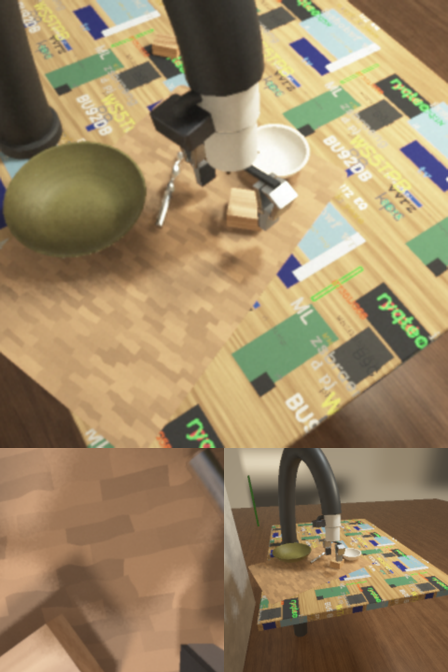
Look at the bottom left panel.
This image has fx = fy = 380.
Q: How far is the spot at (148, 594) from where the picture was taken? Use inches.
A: approx. 6.3 in
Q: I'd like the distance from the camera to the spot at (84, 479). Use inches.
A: approx. 6.4 in
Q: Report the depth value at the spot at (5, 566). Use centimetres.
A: approx. 16.5 cm
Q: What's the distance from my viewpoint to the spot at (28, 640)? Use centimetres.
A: approx. 13.7 cm
